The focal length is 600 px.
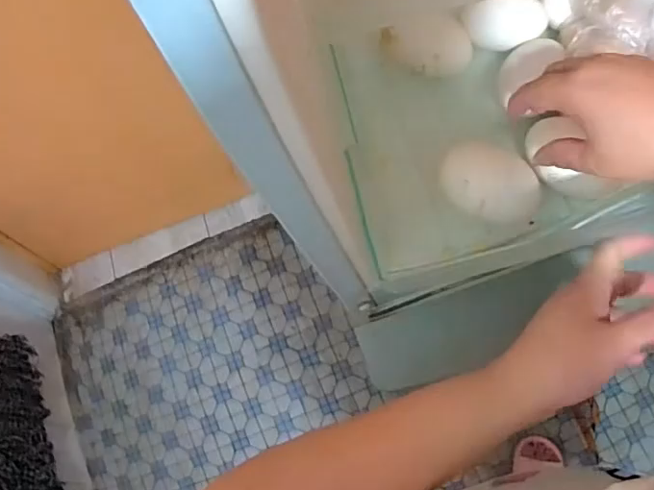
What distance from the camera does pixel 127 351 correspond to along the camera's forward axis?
5.227 feet

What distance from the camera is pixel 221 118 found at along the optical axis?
22.1 cm

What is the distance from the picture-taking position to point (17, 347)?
1325 millimetres

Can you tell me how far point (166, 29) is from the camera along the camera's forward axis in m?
0.17

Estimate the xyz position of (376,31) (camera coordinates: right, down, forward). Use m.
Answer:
(0.037, -0.185, 0.494)

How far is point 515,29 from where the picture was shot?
0.47m

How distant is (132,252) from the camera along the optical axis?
1.60 meters

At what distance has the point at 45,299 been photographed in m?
1.57

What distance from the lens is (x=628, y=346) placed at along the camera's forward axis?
30.0cm

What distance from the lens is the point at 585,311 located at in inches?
12.13
